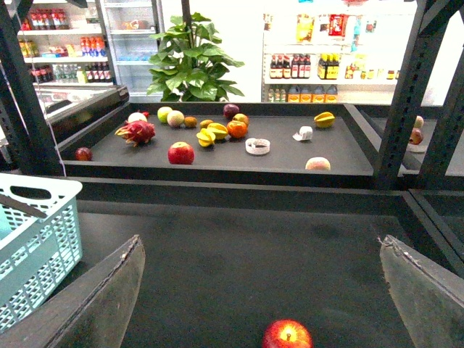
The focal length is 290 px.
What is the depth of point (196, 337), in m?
0.517
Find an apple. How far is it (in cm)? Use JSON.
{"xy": [181, 154], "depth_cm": 102.6}
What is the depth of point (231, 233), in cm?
74.9
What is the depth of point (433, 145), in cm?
77.4
